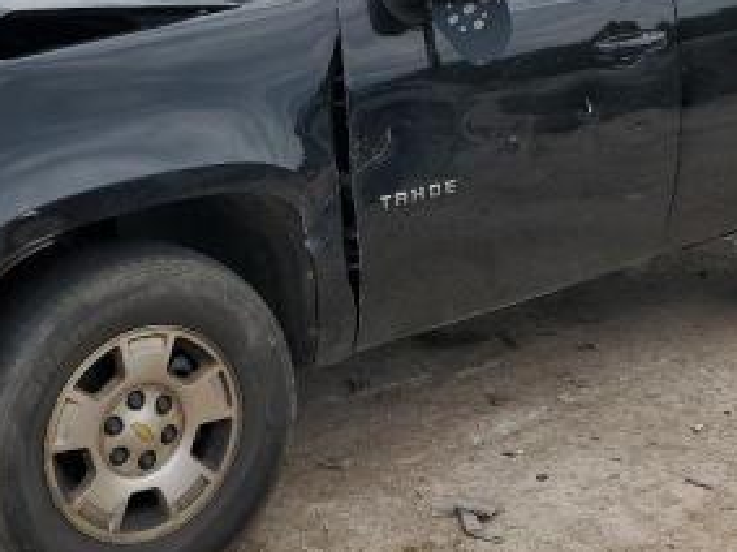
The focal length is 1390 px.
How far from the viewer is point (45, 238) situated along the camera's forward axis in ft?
9.58

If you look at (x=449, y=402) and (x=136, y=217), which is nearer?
(x=136, y=217)

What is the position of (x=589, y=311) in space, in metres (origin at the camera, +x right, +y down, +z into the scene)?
(0.86, 0.13, 5.52)

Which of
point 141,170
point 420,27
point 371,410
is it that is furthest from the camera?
point 371,410

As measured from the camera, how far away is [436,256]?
147 inches

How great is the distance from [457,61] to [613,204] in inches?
31.8

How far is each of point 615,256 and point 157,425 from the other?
169 cm

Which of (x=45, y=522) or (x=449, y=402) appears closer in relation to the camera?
(x=45, y=522)

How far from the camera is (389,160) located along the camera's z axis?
139 inches

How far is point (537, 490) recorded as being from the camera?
13.0ft

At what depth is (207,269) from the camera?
3202 millimetres

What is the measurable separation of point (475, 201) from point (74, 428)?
1.29 meters

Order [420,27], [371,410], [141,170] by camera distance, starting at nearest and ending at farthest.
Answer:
[141,170], [420,27], [371,410]

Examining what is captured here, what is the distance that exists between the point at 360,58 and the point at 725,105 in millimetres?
1508

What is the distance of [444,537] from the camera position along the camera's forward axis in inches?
145

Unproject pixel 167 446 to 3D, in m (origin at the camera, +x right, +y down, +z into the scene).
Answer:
(-0.47, 0.40, 3.25)

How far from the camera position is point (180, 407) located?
10.7 ft

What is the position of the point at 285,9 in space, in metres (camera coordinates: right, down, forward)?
(-0.20, -0.65, 3.33)

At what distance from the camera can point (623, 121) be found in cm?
409

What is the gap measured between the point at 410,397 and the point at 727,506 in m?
1.15

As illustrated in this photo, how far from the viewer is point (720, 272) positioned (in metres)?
6.02

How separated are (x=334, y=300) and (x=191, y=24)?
0.80m
